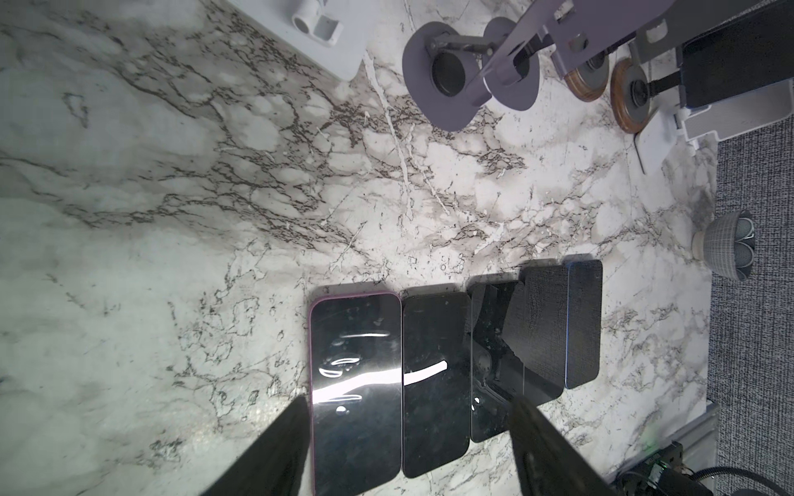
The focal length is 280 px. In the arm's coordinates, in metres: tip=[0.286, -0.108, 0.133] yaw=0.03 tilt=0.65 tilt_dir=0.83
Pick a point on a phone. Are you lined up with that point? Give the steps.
Phone: at (354, 324)
Spot straight below the gripper: (327, 329)
Gap right in the image ≈ 0.019 m
Gap up in the image ≈ 0.000 m
Image right, in the arm's axes = (cos(yaw), sin(yaw)) = (cos(0.03), sin(0.03)) = (1.000, 0.030)
Image up, in the arm's axes = (-sin(yaw), cos(yaw)) = (-0.030, 1.000)
Move = gap right * image right + gap up * image up = 0.019 * (1.000, 0.030) + 0.000 * (-0.030, 1.000) = (0.019, 0.001) m
Goal = tip + move = (0.286, -0.108) + (0.019, 0.001) = (0.305, -0.107) m
Distance to move = sqrt(0.019^2 + 0.001^2) = 0.019 m
Lined up (within 0.02 m)? 0.019 < 0.02, so yes
